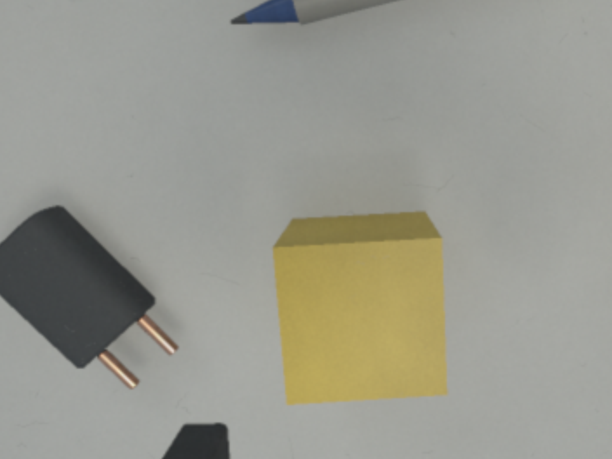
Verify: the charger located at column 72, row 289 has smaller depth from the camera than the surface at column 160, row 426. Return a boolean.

true

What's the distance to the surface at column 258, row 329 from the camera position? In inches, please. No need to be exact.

about 9 inches

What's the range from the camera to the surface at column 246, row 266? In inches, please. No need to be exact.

about 9 inches

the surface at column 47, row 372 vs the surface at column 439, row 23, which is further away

the surface at column 47, row 372

